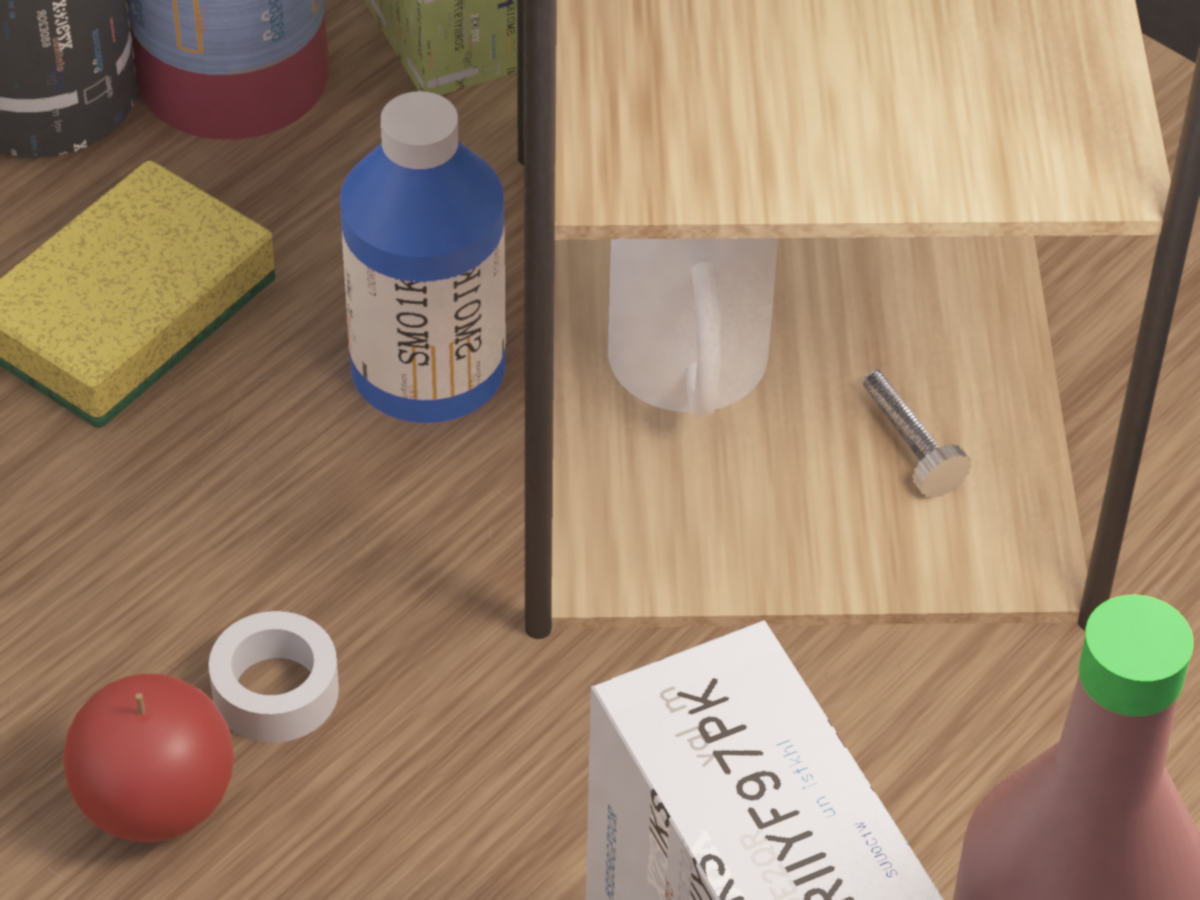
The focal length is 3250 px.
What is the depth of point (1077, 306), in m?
1.41
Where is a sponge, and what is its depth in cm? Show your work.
Position in the image: (128, 292)
Endpoints: (21, 379), (224, 204)
Size in pixels = √((224 - 21)² + (379 - 204)²) = 268 px
True size ≈ 11.6 cm
Distance from the camera = focal length × true size / size in pixels = 3250 × 11.6 / 268 = 140.7 cm
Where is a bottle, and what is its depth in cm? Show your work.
Position in the image: (424, 267)
Endpoints: (344, 259), (504, 255)
Size in pixels = √((504 - 344)² + (259 - 255)²) = 160 px
True size ≈ 6.4 cm
Distance from the camera = focal length × true size / size in pixels = 3250 × 6.4 / 160 = 130.0 cm
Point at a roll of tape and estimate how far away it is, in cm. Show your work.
Position in the image: (268, 644)
Endpoints: (267, 612), (280, 741)
Size in pixels = √((280 - 267)² + (741 - 612)²) = 130 px
True size ≈ 5.3 cm
Distance from the camera = focal length × true size / size in pixels = 3250 × 5.3 / 130 = 132.5 cm
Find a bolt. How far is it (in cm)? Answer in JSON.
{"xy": [933, 459], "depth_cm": 131.0}
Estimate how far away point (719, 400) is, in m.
1.35
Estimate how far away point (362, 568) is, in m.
1.31
